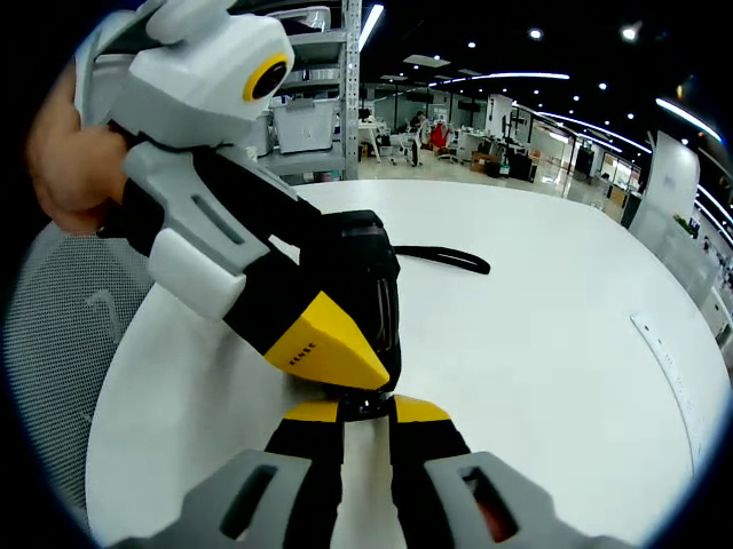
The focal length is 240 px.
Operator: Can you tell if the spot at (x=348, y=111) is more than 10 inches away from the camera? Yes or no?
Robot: Yes.
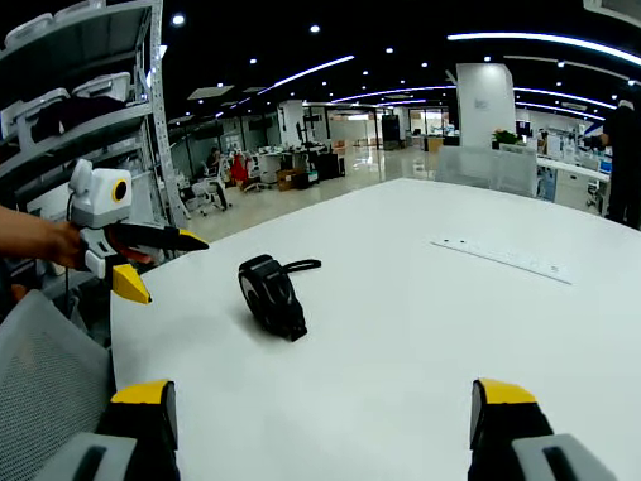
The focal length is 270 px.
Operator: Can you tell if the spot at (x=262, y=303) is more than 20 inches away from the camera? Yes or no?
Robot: No.
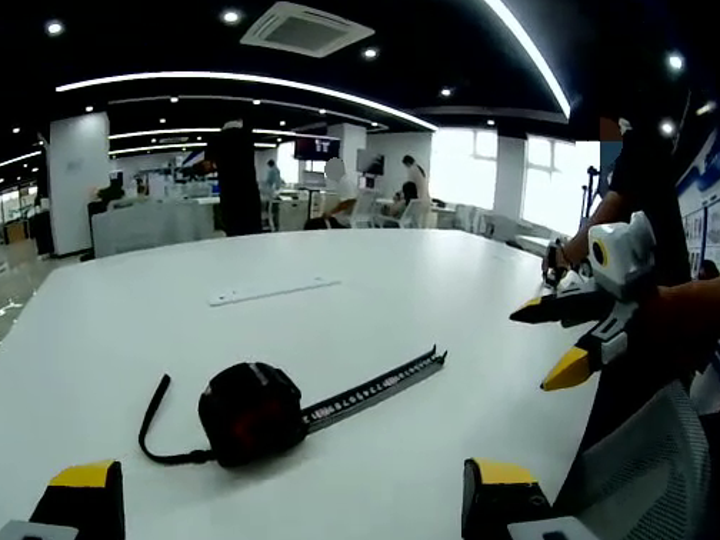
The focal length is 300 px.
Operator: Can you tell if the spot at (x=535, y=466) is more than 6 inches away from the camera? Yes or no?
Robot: Yes.
